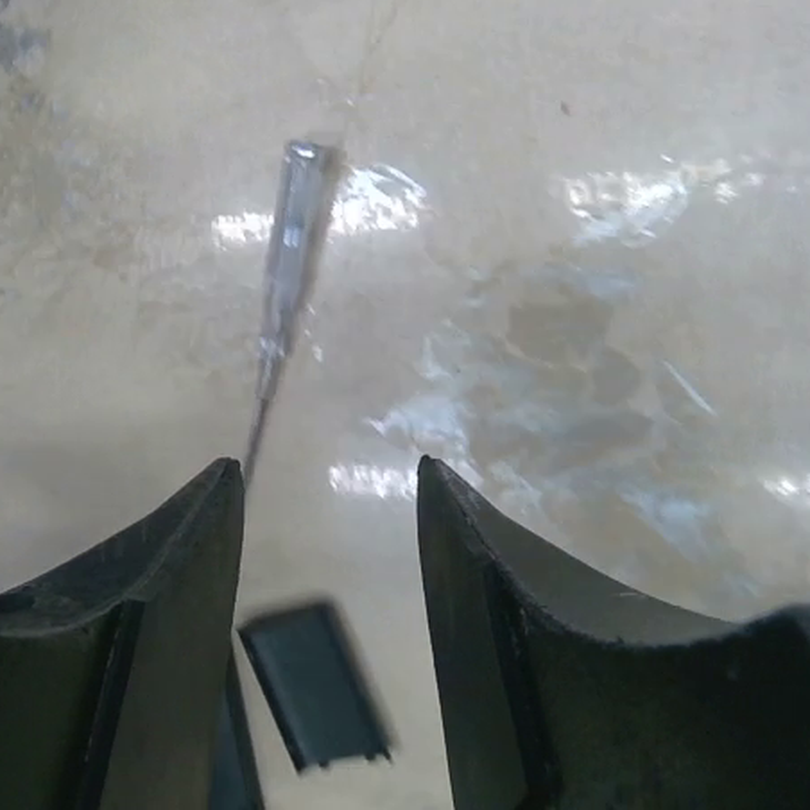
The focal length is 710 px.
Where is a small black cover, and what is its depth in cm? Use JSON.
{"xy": [296, 647], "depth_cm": 25.6}
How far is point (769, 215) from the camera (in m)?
0.187
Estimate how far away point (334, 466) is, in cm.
24.5
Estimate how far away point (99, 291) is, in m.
0.267
